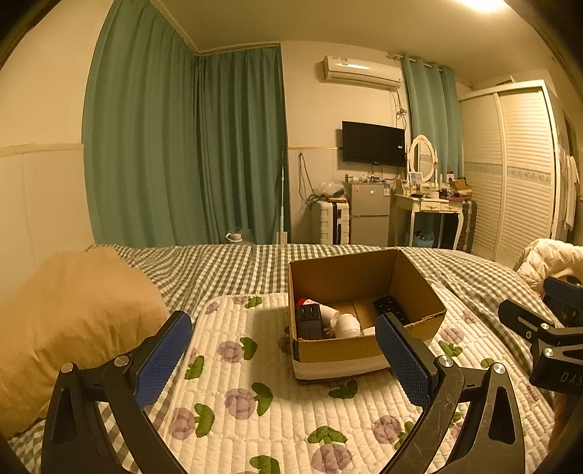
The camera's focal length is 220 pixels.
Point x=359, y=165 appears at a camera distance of 213.5 cm.
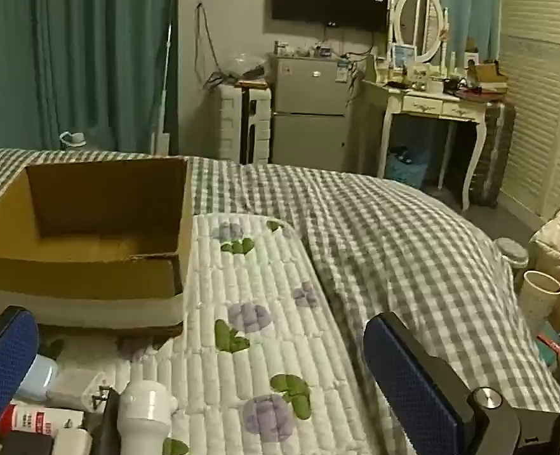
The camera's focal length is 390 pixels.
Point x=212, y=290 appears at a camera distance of 44.1 cm.
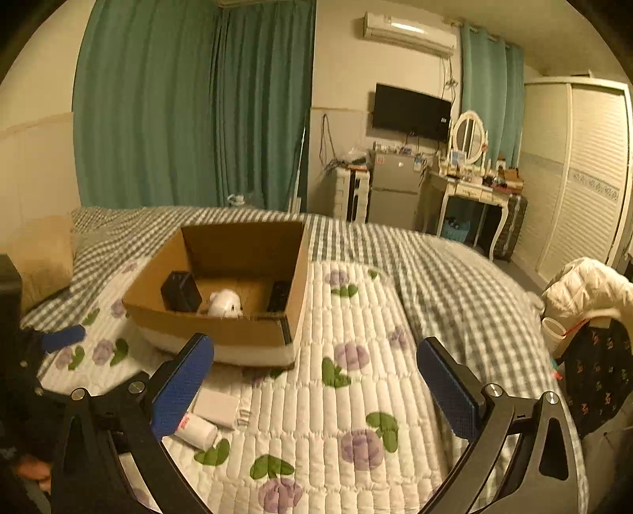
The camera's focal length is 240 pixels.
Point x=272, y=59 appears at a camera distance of 162.3 cm.
